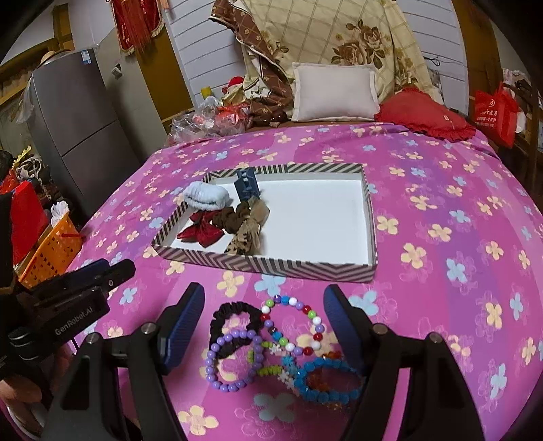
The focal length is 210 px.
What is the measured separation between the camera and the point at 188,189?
36.5 cm

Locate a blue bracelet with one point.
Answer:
(327, 382)

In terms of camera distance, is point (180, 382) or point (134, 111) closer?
point (180, 382)

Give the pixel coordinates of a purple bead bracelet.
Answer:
[234, 359]

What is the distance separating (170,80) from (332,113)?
1.095 m

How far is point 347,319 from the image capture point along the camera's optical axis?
83mm

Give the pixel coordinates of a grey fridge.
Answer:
(77,129)

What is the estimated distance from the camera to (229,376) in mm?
175

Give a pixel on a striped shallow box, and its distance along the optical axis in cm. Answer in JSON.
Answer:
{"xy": [267, 265], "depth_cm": 23.9}

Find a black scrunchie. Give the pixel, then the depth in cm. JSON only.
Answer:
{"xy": [231, 320], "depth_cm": 22.5}

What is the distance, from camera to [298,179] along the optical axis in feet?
1.303

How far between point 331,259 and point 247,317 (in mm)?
125

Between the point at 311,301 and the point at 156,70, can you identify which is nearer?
the point at 311,301

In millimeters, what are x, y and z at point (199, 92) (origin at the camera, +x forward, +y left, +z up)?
(1084, 404, 911)

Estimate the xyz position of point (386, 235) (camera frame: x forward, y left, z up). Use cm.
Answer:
(25.3, -17.3, -0.5)

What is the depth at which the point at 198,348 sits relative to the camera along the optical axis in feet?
0.673

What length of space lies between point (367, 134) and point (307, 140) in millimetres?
177

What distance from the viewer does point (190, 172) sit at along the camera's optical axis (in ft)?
1.953

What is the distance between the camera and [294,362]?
0.553 feet

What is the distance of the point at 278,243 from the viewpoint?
29.2 centimetres

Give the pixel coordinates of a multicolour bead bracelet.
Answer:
(295, 325)

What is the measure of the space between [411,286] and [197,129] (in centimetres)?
104.2

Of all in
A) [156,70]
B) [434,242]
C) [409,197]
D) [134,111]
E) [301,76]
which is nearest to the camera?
[434,242]
